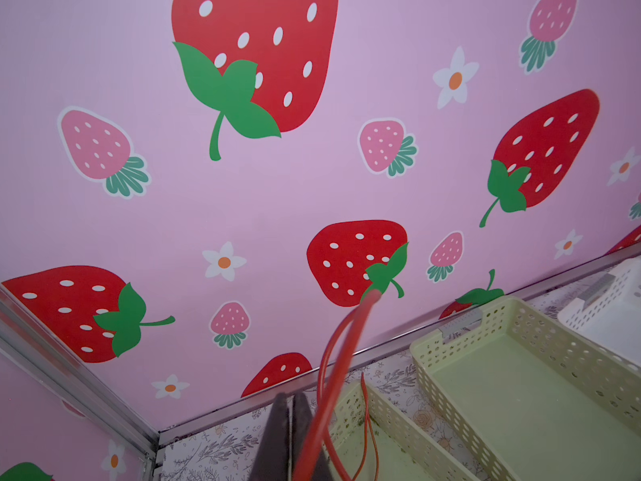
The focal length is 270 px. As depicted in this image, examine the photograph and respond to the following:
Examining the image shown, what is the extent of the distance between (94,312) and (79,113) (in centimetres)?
25.1

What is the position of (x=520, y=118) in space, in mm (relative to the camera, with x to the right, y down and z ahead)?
(291, -166, 440)

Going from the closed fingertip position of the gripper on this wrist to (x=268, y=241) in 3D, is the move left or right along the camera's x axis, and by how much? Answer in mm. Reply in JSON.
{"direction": "left", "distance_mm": 70}

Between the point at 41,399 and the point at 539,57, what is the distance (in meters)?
0.81

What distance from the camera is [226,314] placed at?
43.0 centimetres

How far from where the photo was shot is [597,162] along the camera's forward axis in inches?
20.84

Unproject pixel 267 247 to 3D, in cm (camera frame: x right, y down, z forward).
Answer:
(-8.4, 1.1, 40.1)

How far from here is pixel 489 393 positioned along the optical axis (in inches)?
17.66

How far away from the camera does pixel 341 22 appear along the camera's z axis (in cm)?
30.8

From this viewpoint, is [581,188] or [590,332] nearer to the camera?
[590,332]

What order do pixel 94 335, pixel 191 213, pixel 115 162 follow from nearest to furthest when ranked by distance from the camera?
pixel 115 162 < pixel 191 213 < pixel 94 335

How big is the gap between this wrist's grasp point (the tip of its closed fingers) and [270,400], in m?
0.48

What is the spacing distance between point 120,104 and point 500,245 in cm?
63.6

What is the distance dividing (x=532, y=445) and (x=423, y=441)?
16.6 cm

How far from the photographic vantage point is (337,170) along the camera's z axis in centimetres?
38.4

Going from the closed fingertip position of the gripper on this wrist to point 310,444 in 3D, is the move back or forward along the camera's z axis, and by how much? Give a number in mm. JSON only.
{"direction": "back", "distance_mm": 26}

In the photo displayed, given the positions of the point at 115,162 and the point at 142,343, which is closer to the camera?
the point at 115,162

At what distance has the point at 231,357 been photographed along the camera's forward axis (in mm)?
473

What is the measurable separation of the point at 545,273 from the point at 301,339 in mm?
545

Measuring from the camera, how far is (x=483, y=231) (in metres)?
0.52

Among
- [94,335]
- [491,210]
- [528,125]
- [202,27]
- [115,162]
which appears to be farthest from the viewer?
[491,210]

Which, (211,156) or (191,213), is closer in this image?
(211,156)

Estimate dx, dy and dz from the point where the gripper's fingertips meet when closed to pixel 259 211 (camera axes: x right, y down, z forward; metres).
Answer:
(-0.078, -0.091, 0.281)

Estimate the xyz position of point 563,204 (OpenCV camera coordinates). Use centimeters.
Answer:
(44.3, -6.0, 55.2)

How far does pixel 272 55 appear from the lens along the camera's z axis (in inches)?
11.75

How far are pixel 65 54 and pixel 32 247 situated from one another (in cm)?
21.3

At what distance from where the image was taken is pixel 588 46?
42.0cm
